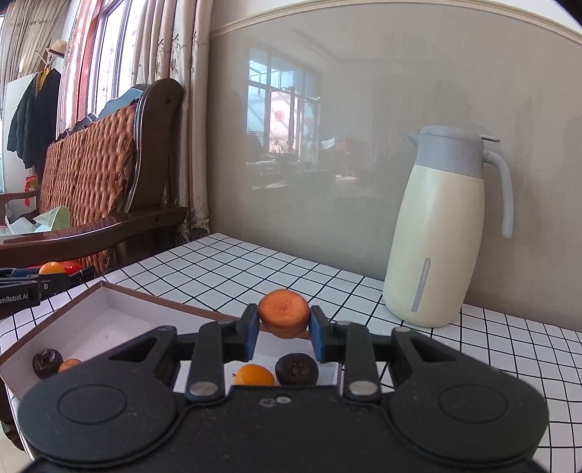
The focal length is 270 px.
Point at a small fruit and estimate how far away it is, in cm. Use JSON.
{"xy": [283, 312], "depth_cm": 13.0}
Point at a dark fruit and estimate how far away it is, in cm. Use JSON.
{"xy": [294, 368], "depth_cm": 24.5}
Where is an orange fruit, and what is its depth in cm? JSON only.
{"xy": [251, 375], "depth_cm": 22.9}
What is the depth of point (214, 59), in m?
0.57
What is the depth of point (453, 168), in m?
0.28
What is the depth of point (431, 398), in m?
0.05
